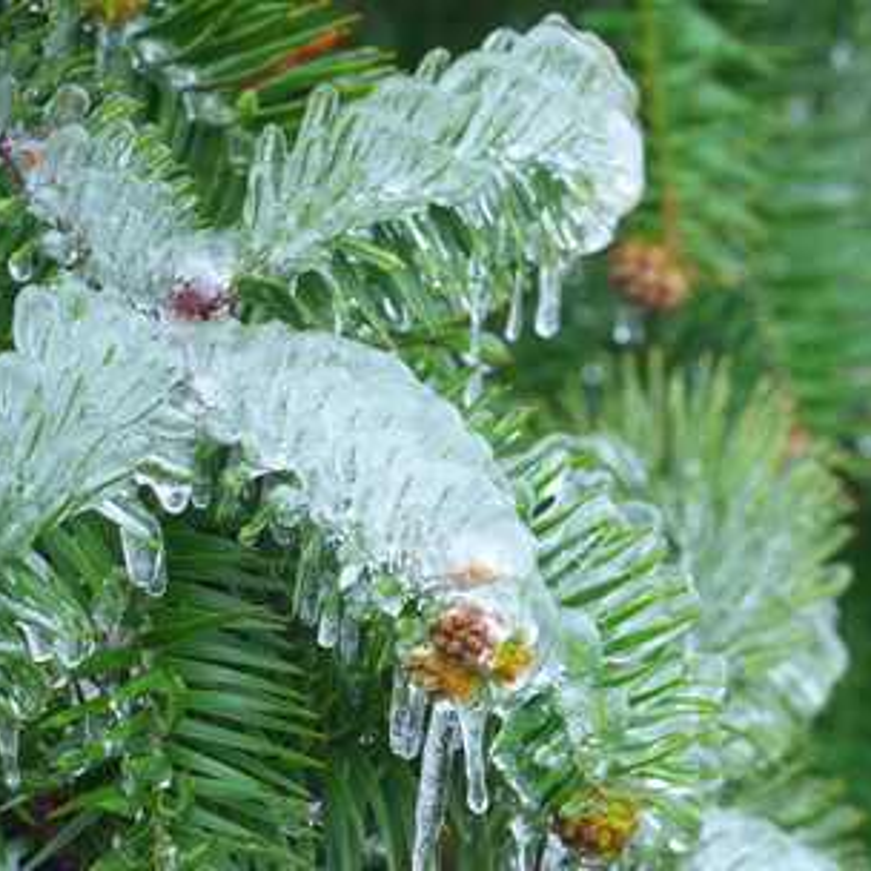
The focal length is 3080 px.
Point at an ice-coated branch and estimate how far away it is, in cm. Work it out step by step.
Pixel: (462, 153)
Endpoints: (247, 196), (634, 121)
Size in pixels = √((634 - 247)² + (196 - 121)²) = 394 px
Actual size ≈ 5.4 cm
Distance from the camera = focal length × actual size / size in pixels = 3080 × 5.4 / 394 = 42.2 cm
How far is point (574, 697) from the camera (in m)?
0.402
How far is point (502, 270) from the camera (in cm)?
43.3
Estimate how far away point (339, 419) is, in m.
0.399
